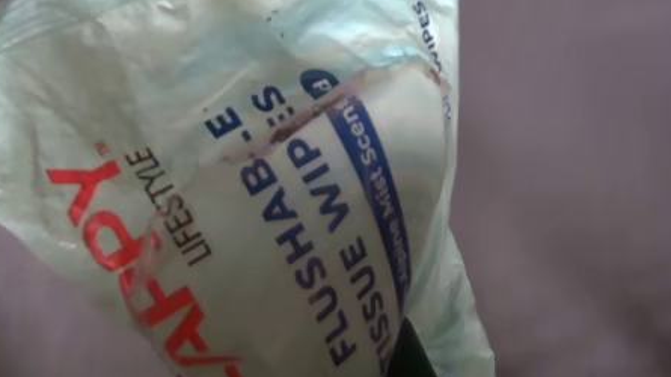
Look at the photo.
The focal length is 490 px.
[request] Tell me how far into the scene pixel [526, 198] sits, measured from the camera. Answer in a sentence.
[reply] It's roughly 4.3 inches from the lens.
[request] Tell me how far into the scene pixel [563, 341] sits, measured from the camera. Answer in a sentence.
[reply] It's roughly 4.9 inches from the lens.
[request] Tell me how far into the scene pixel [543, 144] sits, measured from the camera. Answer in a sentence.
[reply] It's roughly 4.2 inches from the lens.
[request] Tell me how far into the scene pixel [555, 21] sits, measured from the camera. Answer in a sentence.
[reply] It's roughly 3.9 inches from the lens.
